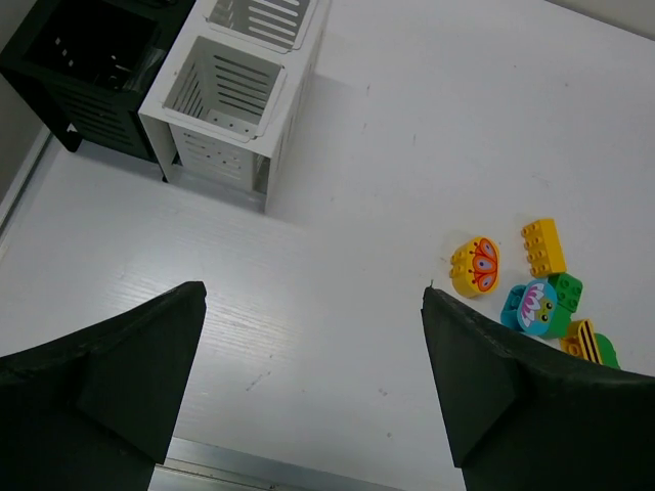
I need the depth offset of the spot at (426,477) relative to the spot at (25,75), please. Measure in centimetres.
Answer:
Approximately 9 centimeters
